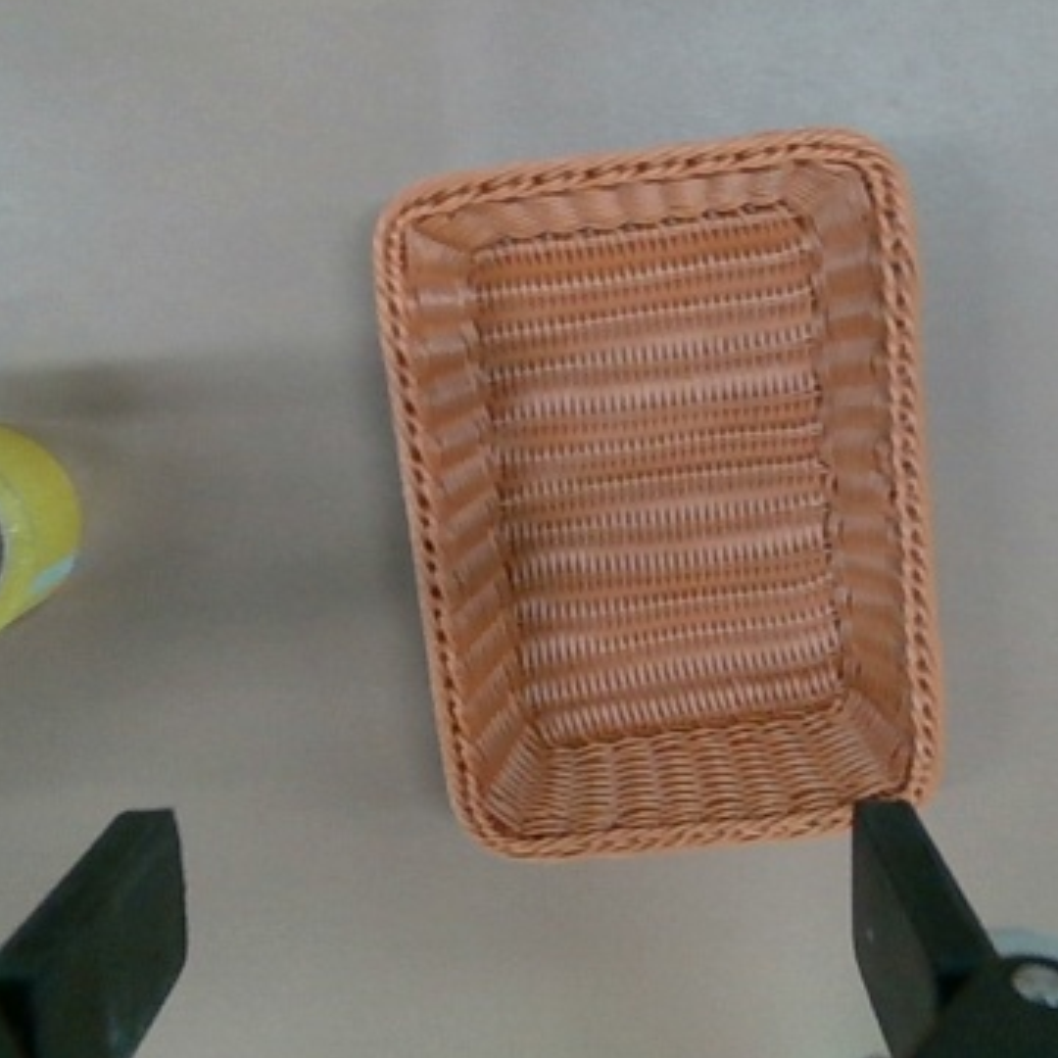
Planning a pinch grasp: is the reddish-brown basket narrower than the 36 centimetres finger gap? Yes.
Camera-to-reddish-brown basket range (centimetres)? 58.4 centimetres.
